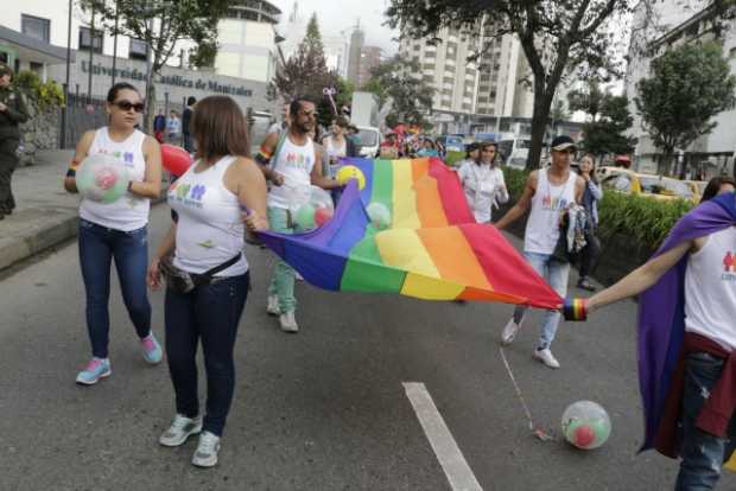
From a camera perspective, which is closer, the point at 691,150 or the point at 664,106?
the point at 664,106

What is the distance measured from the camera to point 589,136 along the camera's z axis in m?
53.5

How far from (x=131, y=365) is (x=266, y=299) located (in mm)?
2349

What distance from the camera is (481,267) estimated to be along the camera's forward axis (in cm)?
394

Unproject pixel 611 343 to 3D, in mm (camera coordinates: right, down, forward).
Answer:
(2352, 944, 6680)

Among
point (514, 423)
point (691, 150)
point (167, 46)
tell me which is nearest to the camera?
point (514, 423)

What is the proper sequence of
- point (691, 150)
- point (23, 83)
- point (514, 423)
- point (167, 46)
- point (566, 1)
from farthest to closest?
point (691, 150) > point (167, 46) > point (566, 1) > point (23, 83) > point (514, 423)

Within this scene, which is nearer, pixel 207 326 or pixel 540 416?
pixel 207 326

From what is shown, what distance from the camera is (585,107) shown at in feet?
176

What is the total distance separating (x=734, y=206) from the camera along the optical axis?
9.12 ft

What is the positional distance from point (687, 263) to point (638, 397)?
247 centimetres

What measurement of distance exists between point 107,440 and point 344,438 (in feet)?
4.14

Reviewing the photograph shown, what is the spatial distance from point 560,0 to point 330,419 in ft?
56.8

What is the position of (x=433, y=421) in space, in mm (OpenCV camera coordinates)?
(404, 1081, 4250)

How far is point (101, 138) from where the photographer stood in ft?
13.6

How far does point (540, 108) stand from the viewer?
20.2 metres

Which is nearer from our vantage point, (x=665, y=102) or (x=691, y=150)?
(x=665, y=102)

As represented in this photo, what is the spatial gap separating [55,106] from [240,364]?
1592 cm

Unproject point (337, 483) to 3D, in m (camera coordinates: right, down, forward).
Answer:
(-0.15, 1.16, 3.36)

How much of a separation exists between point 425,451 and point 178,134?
2341 cm

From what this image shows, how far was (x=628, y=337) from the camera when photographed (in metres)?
6.98

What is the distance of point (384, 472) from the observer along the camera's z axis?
352 cm

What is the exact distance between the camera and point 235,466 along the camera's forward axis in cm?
344
